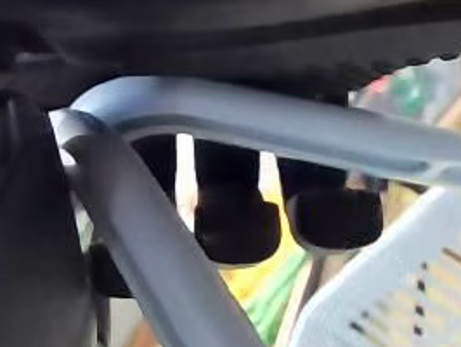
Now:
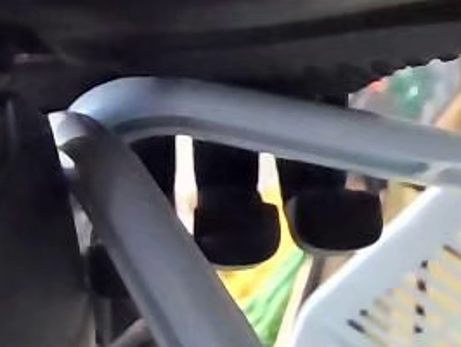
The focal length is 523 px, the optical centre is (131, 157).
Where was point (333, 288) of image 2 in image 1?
[334, 290]
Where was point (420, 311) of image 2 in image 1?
[419, 312]
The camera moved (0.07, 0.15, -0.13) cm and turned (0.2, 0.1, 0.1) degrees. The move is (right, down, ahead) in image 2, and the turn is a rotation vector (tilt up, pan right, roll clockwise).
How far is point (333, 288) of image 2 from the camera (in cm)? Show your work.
Same point in image 1: (334, 290)
Lens distortion: small
Corrected for the turn = (334, 290) rotated by (-0.2, -0.1, -0.1) degrees = (333, 292)
Parallax in y = 292 - 288 = 4 px, too small to triangulate
Estimated depth ≈ 31.0 cm
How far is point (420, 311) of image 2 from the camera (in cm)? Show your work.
Same point in image 1: (419, 312)
Lens distortion: small
Corrected for the turn = (419, 312) rotated by (-0.2, -0.1, -0.1) degrees = (418, 313)
Parallax in x = 418 - 420 = -2 px, too small to triangulate
Estimated depth ≈ 28.7 cm
